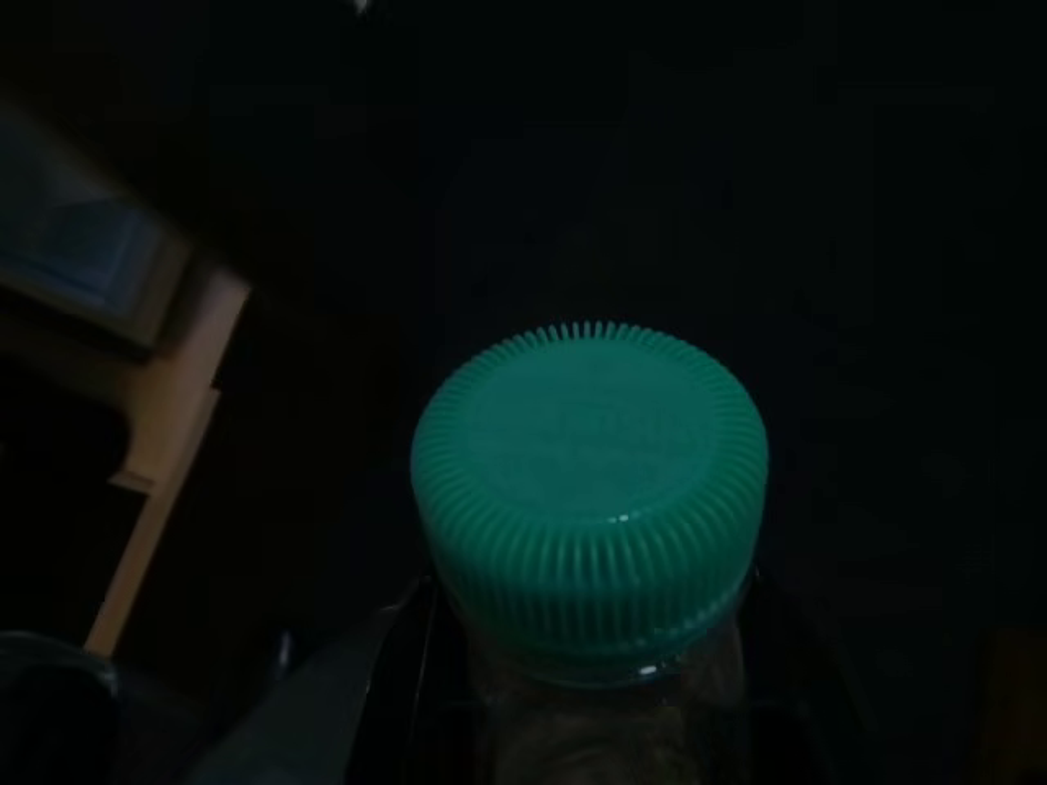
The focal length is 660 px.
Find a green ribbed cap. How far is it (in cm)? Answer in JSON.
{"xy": [591, 457], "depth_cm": 6.5}
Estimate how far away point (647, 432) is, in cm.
6.6
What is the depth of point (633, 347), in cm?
7.6
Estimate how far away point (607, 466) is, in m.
0.064
